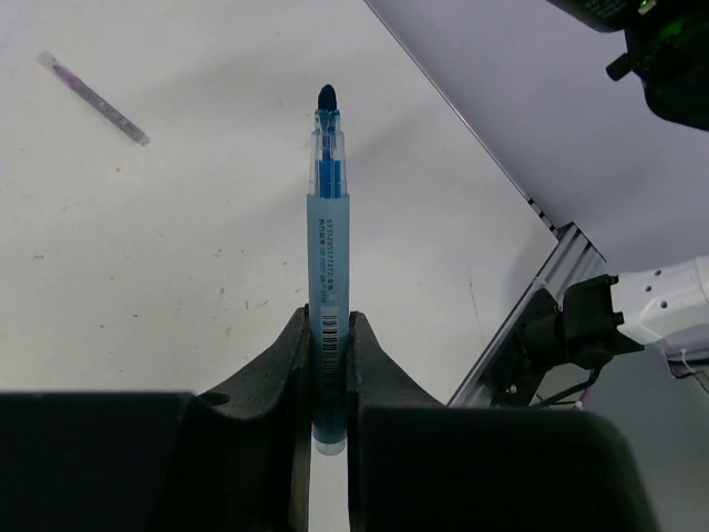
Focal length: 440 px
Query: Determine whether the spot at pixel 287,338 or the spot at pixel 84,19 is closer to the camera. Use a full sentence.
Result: In this photo, of the spot at pixel 287,338 and the spot at pixel 84,19, the one closer to the camera is the spot at pixel 287,338.
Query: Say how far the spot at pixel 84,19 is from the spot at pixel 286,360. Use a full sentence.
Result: The Euclidean distance from the spot at pixel 84,19 to the spot at pixel 286,360 measures 522mm.
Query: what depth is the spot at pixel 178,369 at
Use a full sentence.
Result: Seen from the camera, the spot at pixel 178,369 lies at a depth of 370mm.
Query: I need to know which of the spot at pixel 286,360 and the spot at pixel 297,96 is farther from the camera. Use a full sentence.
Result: Of the spot at pixel 286,360 and the spot at pixel 297,96, the one with the larger depth is the spot at pixel 297,96.
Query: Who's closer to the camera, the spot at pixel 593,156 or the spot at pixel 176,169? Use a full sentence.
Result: Between the spot at pixel 593,156 and the spot at pixel 176,169, the one more in the foreground is the spot at pixel 176,169.
